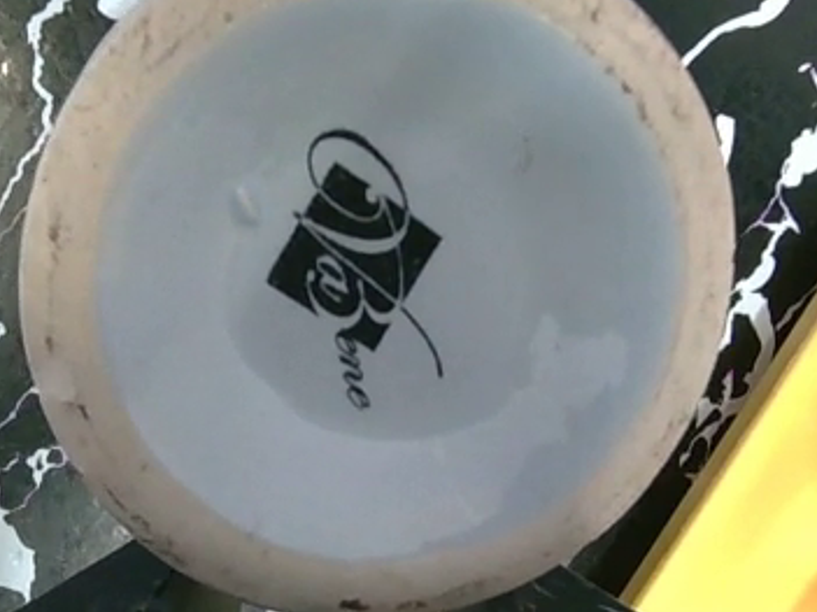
If an object sitting exactly at the photo's centre swapped places with the yellow tray seen at x=755, y=573, which way would that object move, right or left?
A: left
B: right
Answer:
B
From the middle of the image, which direction, left or right, should a sideways sweep go so that it meets the yellow tray seen at x=755, y=573 on its way to the border?
A: left
B: right
Answer:
B
